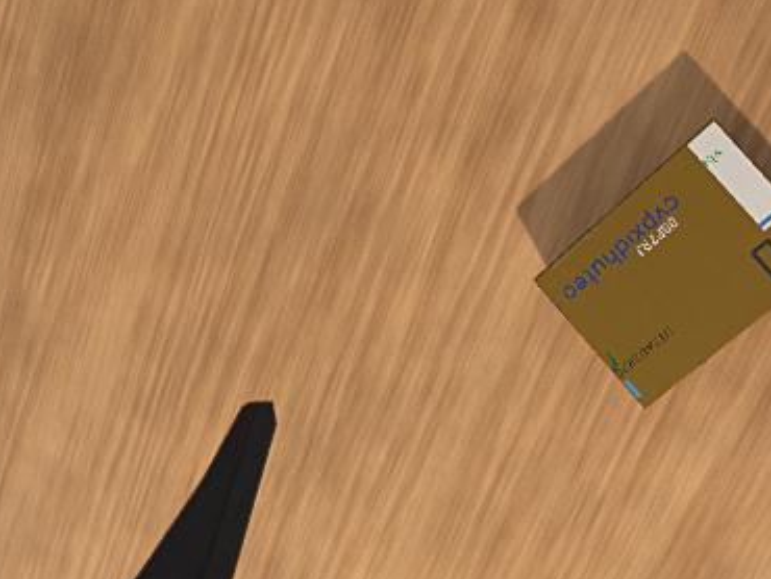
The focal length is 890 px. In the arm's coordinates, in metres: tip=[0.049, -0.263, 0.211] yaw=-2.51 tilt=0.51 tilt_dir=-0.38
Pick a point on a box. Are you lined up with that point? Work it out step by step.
Box: at (684, 265)
Going straight down, the gripper lands at: (663, 277)
Gap right in the picture ≈ 0.007 m
Gap up in the picture ≈ 0.005 m
Picture right, in the arm's axes = (cos(yaw), sin(yaw)) = (cos(-2.51), sin(-2.51)) = (-0.807, -0.590)
Picture up, in the arm's axes = (-sin(yaw), cos(yaw)) = (0.590, -0.807)
Move = gap right · picture right + gap up · picture up = 0.007 · (-0.807, -0.590) + 0.005 · (0.590, -0.807) = (-0.003, -0.008) m
Goal = tip + move = (0.049, -0.263) + (-0.003, -0.008) = (0.046, -0.271) m
Distance to move = √((-0.003)² + (-0.008)²) = 0.009 m
Lined up (within 0.02 m)? 0.009 < 0.02, so yes
